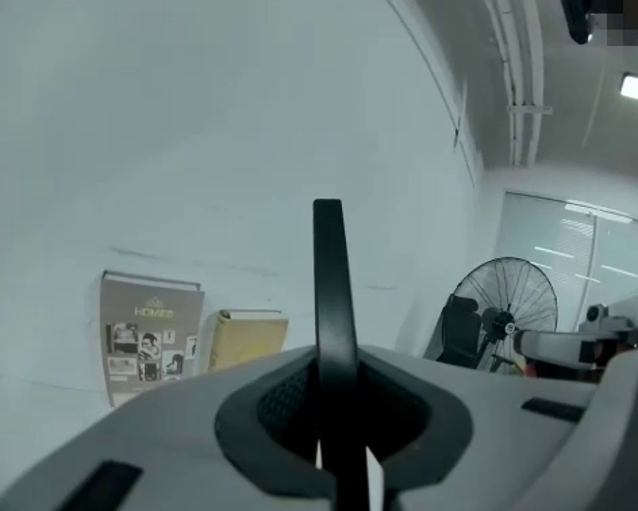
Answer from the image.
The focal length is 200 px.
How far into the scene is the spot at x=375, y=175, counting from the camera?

about 0.628 m

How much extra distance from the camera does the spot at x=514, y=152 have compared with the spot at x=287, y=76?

about 1.181 m

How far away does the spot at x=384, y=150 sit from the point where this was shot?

about 0.631 m

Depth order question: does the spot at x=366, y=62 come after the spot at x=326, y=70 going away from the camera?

yep

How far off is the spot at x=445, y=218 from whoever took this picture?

about 1.227 m

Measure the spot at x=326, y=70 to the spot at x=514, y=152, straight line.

about 2.530 m

